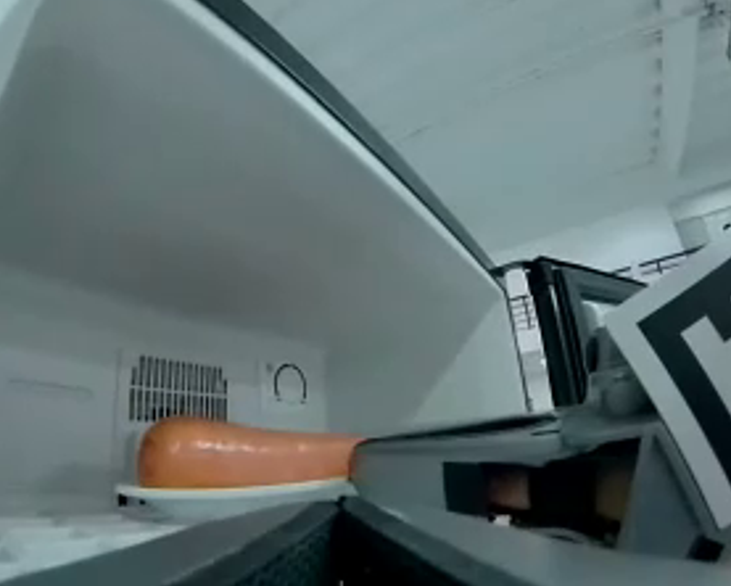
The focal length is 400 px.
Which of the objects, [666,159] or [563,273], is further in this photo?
[666,159]

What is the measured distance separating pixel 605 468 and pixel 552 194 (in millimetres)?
3626

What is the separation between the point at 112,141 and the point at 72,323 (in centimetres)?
14.8

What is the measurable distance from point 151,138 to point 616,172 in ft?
12.169

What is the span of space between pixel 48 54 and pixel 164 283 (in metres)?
0.167

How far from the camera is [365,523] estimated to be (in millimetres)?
89

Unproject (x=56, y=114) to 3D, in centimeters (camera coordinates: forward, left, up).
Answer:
(11.0, 10.6, 6.4)

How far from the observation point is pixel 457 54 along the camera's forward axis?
192.0 cm

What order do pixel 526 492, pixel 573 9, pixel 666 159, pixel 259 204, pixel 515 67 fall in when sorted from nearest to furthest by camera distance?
pixel 526 492
pixel 259 204
pixel 573 9
pixel 515 67
pixel 666 159

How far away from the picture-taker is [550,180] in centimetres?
307.6

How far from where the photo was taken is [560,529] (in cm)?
11.2

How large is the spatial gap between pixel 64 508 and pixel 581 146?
129.62 inches

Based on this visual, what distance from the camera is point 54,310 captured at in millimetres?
206

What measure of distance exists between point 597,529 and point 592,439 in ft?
0.101

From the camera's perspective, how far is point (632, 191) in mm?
2989

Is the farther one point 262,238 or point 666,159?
point 666,159

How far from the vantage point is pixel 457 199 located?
325.5cm

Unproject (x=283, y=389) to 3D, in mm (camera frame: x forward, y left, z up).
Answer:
(363, 77, -91)

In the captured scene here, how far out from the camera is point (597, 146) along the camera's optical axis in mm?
2678

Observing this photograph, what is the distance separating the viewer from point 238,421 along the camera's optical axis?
1.016ft

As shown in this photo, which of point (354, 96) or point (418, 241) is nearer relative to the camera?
point (418, 241)

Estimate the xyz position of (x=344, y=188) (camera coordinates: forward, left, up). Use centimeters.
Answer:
(18.4, 1.0, 4.9)

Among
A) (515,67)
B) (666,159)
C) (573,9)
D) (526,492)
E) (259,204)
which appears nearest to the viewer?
(526,492)
